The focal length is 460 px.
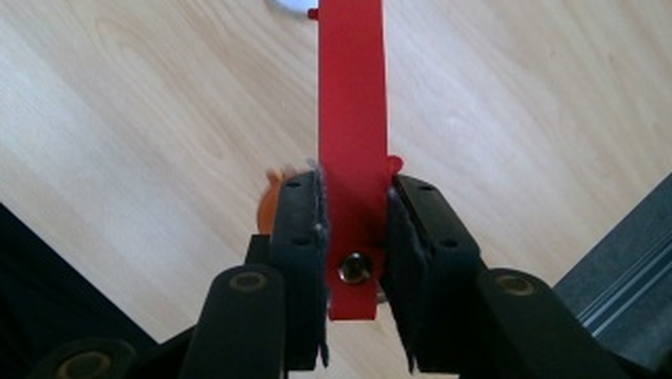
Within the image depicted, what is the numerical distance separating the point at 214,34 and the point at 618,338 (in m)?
1.273

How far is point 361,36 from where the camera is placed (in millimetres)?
103

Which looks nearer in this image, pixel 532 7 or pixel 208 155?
pixel 208 155

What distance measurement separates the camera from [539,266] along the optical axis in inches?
15.98

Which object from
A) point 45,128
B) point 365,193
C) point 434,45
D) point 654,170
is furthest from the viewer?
point 654,170

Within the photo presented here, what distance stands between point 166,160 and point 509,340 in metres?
0.309

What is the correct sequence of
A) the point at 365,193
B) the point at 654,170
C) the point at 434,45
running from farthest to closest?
the point at 654,170, the point at 434,45, the point at 365,193

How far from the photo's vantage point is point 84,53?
309mm

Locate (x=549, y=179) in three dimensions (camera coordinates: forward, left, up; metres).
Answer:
(0.395, -0.182, 0.009)

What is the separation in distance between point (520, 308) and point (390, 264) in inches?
1.28

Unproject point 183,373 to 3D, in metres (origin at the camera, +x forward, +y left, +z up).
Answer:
(0.053, 0.018, -0.022)

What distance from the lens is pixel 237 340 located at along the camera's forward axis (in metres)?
0.059

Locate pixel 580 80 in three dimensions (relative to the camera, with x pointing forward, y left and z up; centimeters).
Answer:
(38.8, -20.4, 9.1)

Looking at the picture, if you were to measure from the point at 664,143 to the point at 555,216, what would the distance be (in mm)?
120

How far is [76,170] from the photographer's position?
0.317 m

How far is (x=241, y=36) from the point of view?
1.078 ft

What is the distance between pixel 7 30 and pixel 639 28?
487 millimetres

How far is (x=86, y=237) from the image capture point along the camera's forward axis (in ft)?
1.065

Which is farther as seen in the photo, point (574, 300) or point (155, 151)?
point (574, 300)

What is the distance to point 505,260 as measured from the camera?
396 mm

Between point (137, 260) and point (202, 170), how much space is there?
3.30 inches

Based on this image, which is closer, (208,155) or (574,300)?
(208,155)

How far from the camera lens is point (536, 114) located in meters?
0.384
